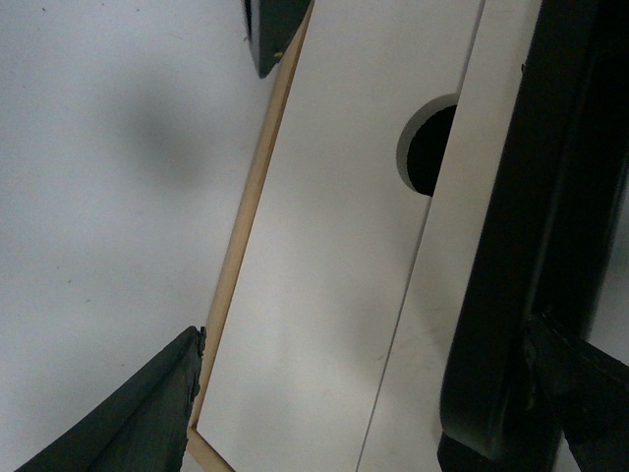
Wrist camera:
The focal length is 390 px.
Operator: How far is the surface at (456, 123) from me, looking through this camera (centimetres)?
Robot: roughly 13.6 cm
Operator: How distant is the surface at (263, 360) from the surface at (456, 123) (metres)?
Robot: roughly 0.132 m
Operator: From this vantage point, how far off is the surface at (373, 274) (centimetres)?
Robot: roughly 15.3 cm
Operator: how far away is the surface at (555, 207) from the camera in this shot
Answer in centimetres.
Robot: roughly 8.8 cm
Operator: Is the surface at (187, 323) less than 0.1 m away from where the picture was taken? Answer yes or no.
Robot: no
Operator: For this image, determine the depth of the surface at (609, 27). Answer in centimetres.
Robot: roughly 8.9 cm
